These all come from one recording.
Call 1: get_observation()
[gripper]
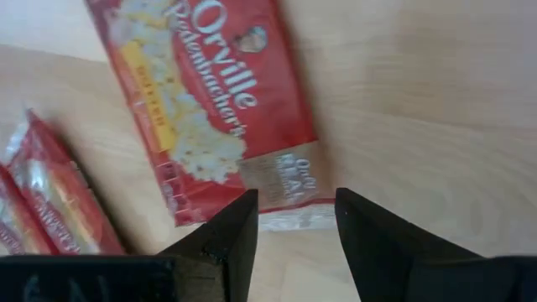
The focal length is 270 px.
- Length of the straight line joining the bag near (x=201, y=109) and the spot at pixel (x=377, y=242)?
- 10.2 cm
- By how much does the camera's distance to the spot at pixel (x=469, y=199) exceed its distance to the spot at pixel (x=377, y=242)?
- 3.6 cm
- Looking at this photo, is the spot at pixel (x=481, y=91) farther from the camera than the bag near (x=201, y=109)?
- No
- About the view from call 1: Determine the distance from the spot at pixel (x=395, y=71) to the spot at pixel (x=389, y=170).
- 4.1 cm
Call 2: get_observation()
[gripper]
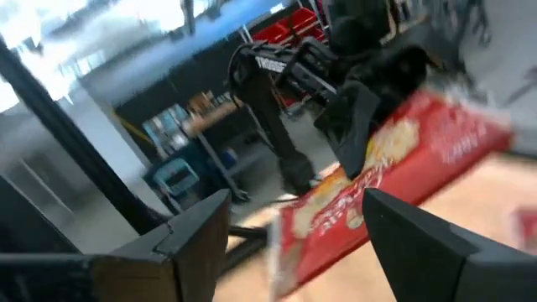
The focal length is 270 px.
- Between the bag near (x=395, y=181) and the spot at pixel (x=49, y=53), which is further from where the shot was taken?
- The spot at pixel (x=49, y=53)
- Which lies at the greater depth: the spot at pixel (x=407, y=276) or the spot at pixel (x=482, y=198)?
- The spot at pixel (x=482, y=198)
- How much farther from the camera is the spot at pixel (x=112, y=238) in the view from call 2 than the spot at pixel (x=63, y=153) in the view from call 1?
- 367.1 cm
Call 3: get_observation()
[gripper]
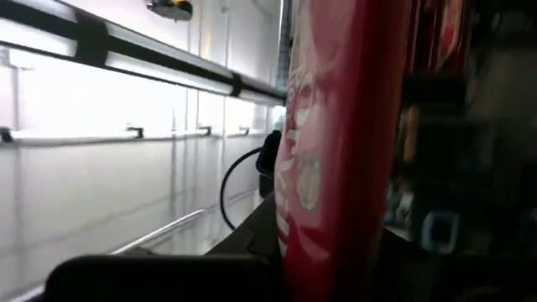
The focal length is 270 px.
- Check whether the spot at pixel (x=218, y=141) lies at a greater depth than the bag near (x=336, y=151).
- Yes
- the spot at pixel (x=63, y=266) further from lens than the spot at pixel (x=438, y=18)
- No
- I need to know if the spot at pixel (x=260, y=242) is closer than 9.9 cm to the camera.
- Yes
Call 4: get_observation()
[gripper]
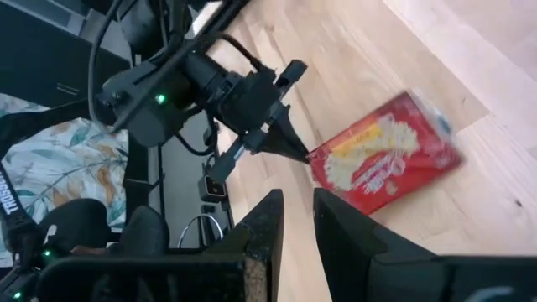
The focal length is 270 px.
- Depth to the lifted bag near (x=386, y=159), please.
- 31.3 cm
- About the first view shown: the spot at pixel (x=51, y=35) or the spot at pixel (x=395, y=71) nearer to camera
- The spot at pixel (x=395, y=71)
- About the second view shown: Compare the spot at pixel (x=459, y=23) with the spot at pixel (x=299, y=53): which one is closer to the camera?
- The spot at pixel (x=299, y=53)
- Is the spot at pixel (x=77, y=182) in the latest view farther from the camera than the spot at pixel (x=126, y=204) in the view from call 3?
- No
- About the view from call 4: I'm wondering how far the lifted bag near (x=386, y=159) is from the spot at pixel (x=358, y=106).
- 11.5 cm
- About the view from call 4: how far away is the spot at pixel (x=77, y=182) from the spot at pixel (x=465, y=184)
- 236.4 cm
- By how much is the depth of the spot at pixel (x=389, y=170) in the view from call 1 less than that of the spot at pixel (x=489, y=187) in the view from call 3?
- 220.9 cm
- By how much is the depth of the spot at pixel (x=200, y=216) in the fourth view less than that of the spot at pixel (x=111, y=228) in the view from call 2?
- 211.9 cm
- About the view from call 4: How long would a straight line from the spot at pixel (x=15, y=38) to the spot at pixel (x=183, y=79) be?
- 317.3 cm
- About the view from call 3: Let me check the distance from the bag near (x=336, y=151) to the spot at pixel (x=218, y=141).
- 341.4 cm
